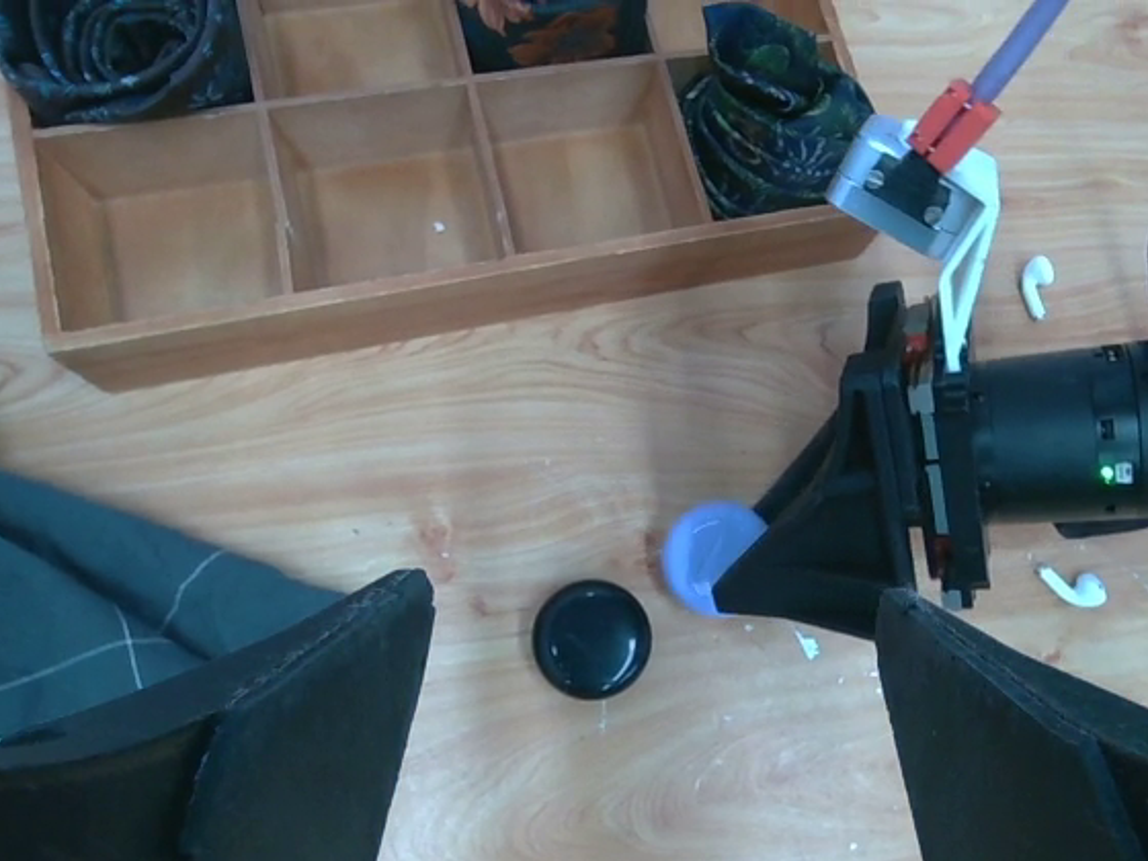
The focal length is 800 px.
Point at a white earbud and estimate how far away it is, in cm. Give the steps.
Pixel: (1087, 593)
Opposite edges: (1044, 582), (1106, 594)
Size in the image = sqrt((1106 - 1044)^2 + (594 - 582)^2) = 63 px
True size: about 2.9 cm
Distance = focal length * true size / size in the image = 800 * 2.9 / 63 = 36.8 cm
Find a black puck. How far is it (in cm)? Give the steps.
Pixel: (591, 640)
Opposite edges: (592, 581), (592, 698)
Size in the image = 698 - 581 = 117 px
True size: about 4.7 cm
Distance = focal length * true size / size in the image = 800 * 4.7 / 117 = 32.1 cm
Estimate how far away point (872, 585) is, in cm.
27.6
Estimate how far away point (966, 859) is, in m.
0.102
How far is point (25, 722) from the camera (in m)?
0.281
